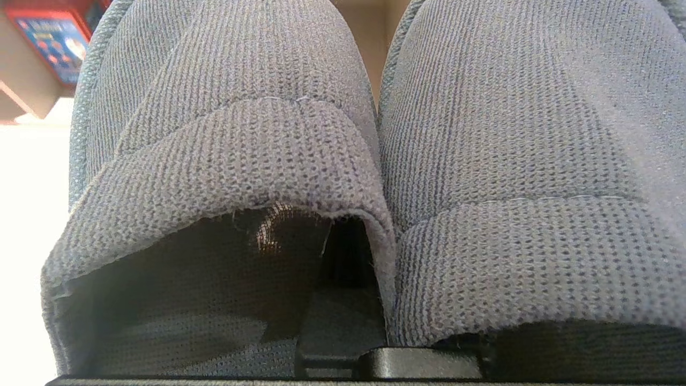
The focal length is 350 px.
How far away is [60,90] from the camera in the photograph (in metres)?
0.782
